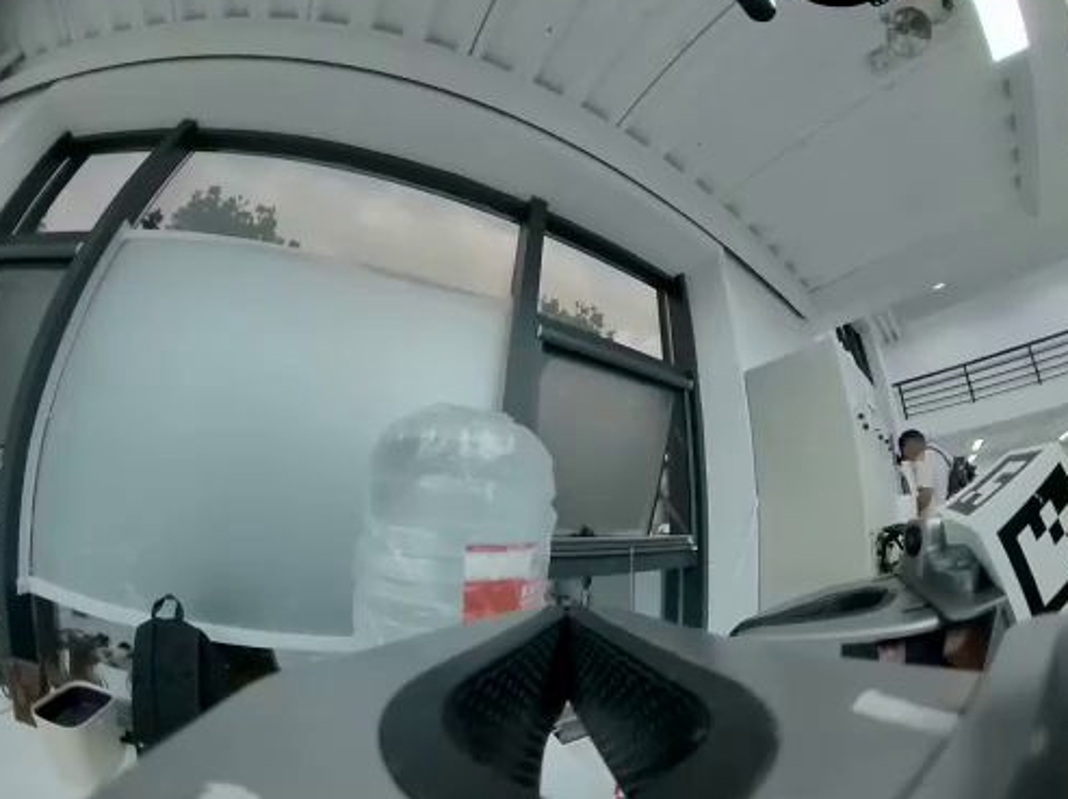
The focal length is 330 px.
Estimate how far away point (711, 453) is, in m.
1.43
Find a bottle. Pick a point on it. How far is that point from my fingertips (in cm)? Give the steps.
Where the fingertips would meet: pixel (591, 598), depth ≈ 11.0 cm
Bottle: pixel (453, 516), depth ≈ 34.8 cm
Ahead = object depth − fingertip depth = 34.8 − 11.0 = 23.8 cm
Right of the fingertips ≈ -13.6 cm
Down from the fingertips ≈ 2.2 cm
Straight-line distance = √(ahead² + right² + down²) = √(23.8² + (-13.6)² + 2.2²) = 27.5 cm
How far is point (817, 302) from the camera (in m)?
2.05
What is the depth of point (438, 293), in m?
1.05
